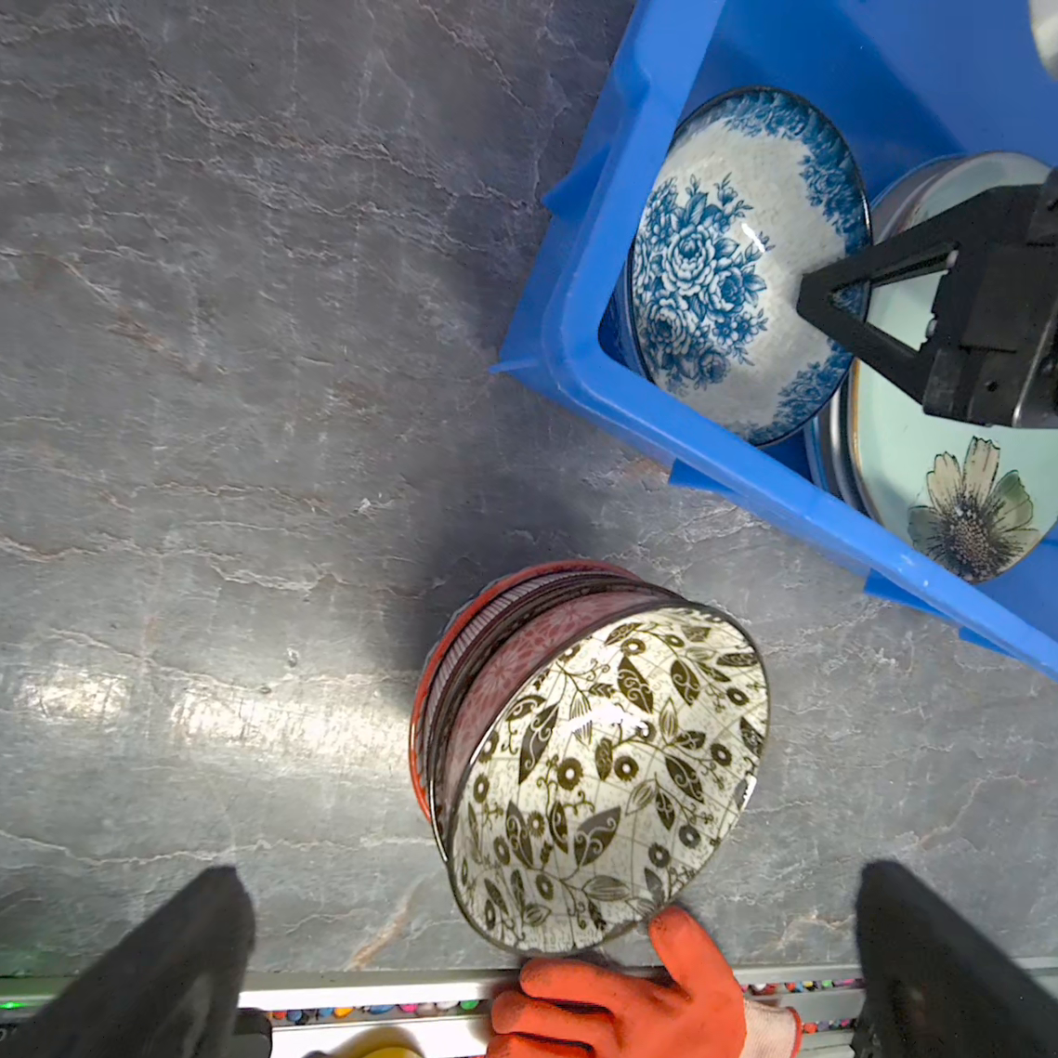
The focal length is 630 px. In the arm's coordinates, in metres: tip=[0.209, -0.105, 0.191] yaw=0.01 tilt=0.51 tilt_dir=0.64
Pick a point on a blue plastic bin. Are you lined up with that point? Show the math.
Blue plastic bin: pixel (927, 79)
Spot straight below the gripper: (345, 608)
Error right in the picture ≈ 0.284 m
Error up in the picture ≈ 0.225 m
Picture right, in the arm's axes = (cos(yaw), sin(yaw)) = (cos(0.01), sin(0.01)) = (1.000, 0.010)
Picture up, in the arm's axes = (-sin(yaw), cos(yaw)) = (-0.010, 1.000)
Move = error right * picture right + error up * picture up = 0.284 * (1.000, 0.010) + 0.225 * (-0.010, 1.000) = (0.282, 0.228) m
Target = tip + move = (0.209, -0.105) + (0.282, 0.228) = (0.491, 0.123) m
Length of the move = sqrt(0.282^2 + 0.228^2) = 0.363 m
Lined up (within 0.02 m)? 0.363 >= 0.02, so no
